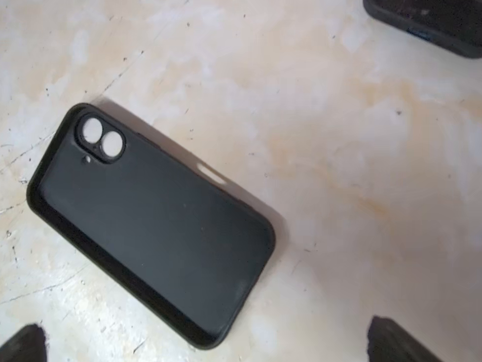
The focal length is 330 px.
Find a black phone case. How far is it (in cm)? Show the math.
Pixel: (179, 241)
Endpoints: (43, 157), (248, 293)
Apparent size = √((248 − 43)² + (293 − 157)²) = 246 px
Real size ≈ 15.2 cm
Depth = focal length × real size ÷ apparent size = 330 × 15.2 ÷ 246 = 20.4 cm
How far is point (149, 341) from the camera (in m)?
0.187
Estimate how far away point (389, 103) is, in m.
0.180
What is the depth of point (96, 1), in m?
0.237
